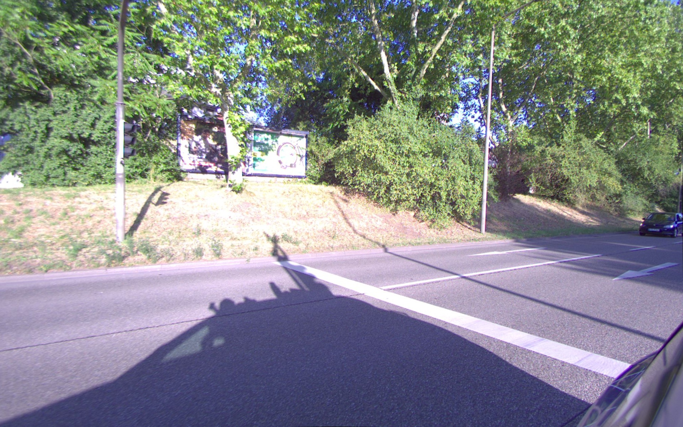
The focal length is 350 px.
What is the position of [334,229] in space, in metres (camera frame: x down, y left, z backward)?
(0.77, 0.08, -13.81)

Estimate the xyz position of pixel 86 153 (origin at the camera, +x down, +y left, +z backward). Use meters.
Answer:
(-2.64, 12.43, -17.51)

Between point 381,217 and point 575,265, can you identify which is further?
point 381,217

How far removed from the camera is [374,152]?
639 inches

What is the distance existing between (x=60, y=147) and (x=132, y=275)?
11.3 meters

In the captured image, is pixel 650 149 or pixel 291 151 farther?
pixel 650 149

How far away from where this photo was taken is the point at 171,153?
60.4 ft

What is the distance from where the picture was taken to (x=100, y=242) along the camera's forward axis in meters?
8.30

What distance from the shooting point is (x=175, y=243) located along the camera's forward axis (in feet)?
30.7

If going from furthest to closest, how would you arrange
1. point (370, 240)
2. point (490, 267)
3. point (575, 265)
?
point (370, 240) > point (575, 265) > point (490, 267)

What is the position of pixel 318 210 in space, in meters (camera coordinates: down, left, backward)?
(0.03, 0.82, -15.45)

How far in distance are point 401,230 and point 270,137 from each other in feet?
33.9

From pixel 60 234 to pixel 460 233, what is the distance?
569 inches

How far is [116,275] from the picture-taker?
22.9 ft

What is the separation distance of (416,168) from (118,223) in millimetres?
11939

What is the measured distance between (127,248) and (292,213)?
702 cm

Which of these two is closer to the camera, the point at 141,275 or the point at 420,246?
the point at 141,275

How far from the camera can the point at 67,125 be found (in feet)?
47.8

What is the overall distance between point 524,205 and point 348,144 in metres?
14.1

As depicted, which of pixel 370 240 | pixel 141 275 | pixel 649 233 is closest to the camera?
pixel 141 275

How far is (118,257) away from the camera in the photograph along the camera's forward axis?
7481 millimetres

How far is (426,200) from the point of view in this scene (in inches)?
670

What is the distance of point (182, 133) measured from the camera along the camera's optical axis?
61.1ft
